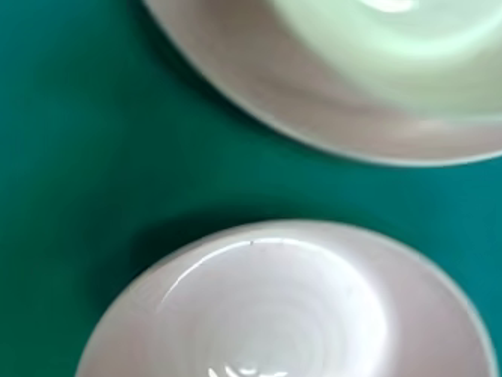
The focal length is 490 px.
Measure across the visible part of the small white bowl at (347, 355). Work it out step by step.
Actual size: about 13.3 cm
Opposite edges: (77, 369), (496, 369)
Size in the image = 496 - 77 = 419 px
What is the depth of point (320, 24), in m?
0.145
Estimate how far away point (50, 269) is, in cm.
17.1
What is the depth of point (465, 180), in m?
0.167
